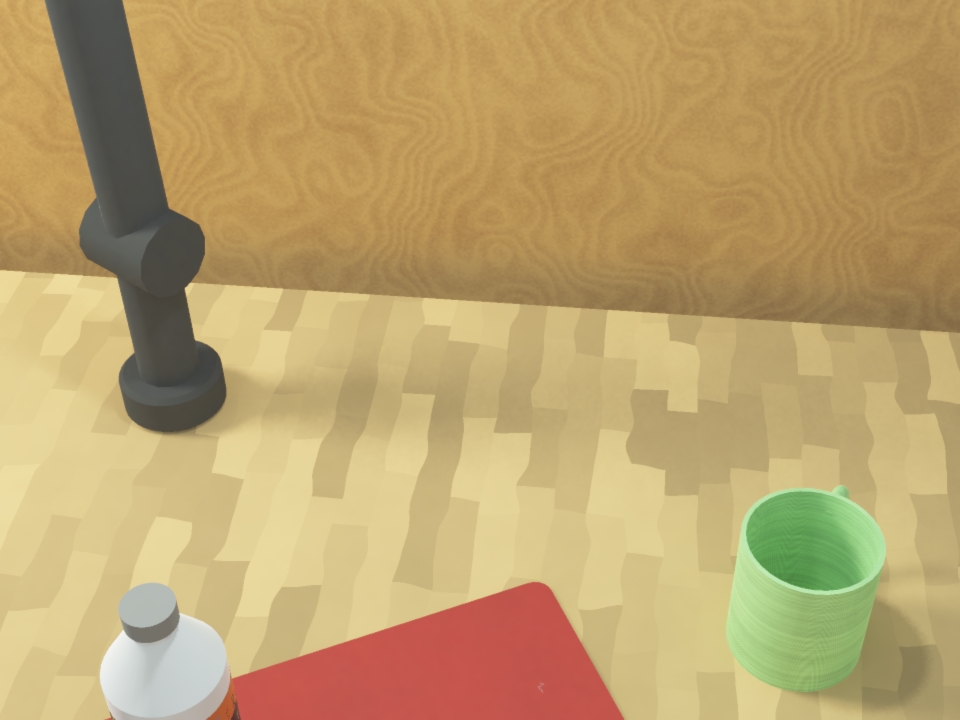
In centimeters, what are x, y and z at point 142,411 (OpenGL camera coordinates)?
(-25.8, -3.9, -106.7)

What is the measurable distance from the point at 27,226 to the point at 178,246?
13.21 inches

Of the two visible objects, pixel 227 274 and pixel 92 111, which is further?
pixel 227 274

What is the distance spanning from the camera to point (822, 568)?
93.1 centimetres

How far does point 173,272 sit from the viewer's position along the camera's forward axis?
39.27 inches

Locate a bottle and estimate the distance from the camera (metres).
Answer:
(166, 663), 0.739 metres

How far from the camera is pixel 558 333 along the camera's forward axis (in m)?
1.16

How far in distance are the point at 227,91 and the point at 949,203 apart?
0.59m

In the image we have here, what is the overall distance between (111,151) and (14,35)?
273 millimetres

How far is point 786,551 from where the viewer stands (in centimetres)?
92.9

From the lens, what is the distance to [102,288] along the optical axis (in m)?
1.22

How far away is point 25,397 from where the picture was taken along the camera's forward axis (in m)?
1.11

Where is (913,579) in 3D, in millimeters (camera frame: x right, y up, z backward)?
(297, -150, -958)

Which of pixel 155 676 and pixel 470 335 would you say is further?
pixel 470 335

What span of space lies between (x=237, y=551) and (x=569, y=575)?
0.23m

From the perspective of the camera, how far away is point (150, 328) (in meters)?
1.03

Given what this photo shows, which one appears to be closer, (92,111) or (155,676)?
(155,676)

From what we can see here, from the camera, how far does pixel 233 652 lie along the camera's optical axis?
3.023 feet
